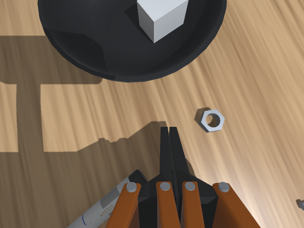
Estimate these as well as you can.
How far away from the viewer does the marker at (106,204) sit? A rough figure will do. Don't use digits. one hundred thirty-one millimetres
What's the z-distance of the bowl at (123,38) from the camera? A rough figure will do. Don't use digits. one hundred sixty-five millimetres
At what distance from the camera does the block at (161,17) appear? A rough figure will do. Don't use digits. one hundred thirty-five millimetres
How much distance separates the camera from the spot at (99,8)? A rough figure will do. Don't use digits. one hundred seventy millimetres
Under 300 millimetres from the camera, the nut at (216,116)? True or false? true
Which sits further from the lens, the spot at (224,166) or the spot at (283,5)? the spot at (283,5)
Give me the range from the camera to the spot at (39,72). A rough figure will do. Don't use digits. one hundred sixty-four millimetres
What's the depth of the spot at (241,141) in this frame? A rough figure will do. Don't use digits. one hundred fifty-one millimetres
